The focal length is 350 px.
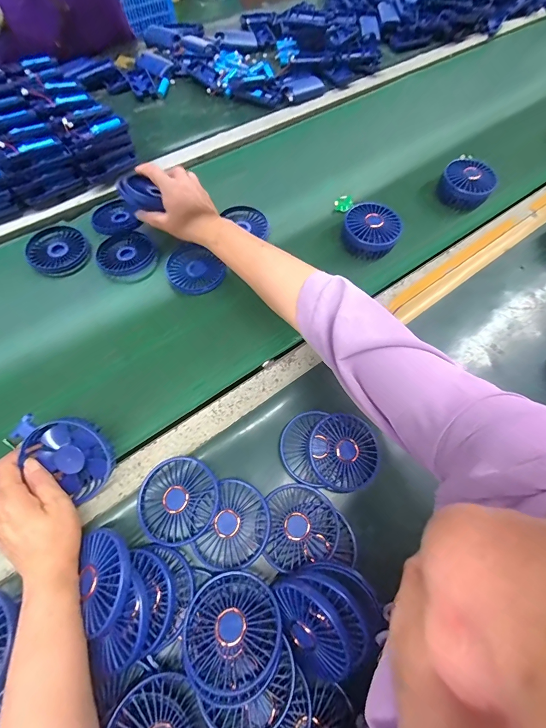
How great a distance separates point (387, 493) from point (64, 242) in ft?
1.902

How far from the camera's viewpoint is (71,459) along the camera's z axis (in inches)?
14.32

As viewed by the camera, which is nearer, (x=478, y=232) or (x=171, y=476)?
(x=171, y=476)

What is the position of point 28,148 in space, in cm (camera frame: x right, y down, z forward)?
(-36.3, -32.0, 51.4)

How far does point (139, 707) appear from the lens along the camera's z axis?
0.294 meters

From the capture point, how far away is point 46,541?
0.314m

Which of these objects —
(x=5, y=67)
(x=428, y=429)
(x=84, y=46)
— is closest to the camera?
(x=428, y=429)

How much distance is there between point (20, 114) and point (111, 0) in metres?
0.410

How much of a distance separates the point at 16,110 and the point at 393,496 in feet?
2.623

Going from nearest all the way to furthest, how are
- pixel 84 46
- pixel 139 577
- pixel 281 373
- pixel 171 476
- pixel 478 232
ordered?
1. pixel 139 577
2. pixel 171 476
3. pixel 281 373
4. pixel 478 232
5. pixel 84 46

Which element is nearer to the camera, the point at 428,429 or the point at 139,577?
the point at 428,429

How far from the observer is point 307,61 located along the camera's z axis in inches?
28.49

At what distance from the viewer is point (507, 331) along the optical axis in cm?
50.8

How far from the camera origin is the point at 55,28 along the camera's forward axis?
0.662 m

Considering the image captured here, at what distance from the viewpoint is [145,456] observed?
403 mm

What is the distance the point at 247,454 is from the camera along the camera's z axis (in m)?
0.414

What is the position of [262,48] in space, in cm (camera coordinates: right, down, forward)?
(-2.4, -70.6, 77.6)

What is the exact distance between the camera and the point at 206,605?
0.327m

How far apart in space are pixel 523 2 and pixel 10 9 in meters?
1.193

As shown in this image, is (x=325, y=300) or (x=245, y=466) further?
(x=245, y=466)

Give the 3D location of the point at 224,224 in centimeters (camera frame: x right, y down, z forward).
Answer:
(-6.2, -17.9, 44.5)

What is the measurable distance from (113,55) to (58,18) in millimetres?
141

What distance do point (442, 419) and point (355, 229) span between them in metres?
0.359
